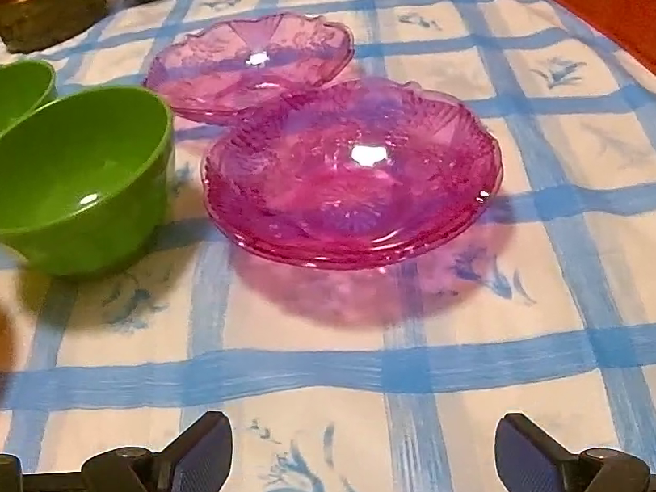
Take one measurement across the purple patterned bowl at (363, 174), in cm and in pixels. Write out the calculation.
Physical span ≈ 18.0 cm
Opposite edges: (209, 213), (494, 140)
Span in the image = √((494 - 209)² + (213 - 140)²) = 294 px
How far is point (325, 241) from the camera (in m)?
0.37
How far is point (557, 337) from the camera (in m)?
0.32
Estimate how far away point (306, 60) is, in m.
0.52
